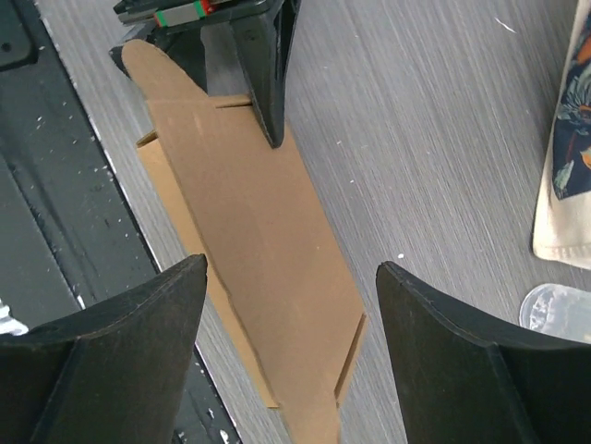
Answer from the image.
[request] How far from the spot at [452, 414] is the spot at [575, 178] in centimeters?
[reply] About 32.6 centimetres.
[request] Any idea how far the spot at [261, 128] is from the spot at [178, 305] in centimeters?
[reply] About 13.5 centimetres.
[request] What is the depth value of the spot at [452, 414] in centimeters?
[reply] About 7.8 centimetres.
[request] For this image, is the camera closer to the spot at [15, 267] or not, when compared with the spot at [562, 149]?
[reply] Yes.
[request] nearer the camera? the spot at [119, 126] or the spot at [575, 178]
[reply] The spot at [119, 126].
[request] what is distance of the spot at [178, 305] to the camera
Measure in centimeters.
[reply] About 11.6 centimetres.
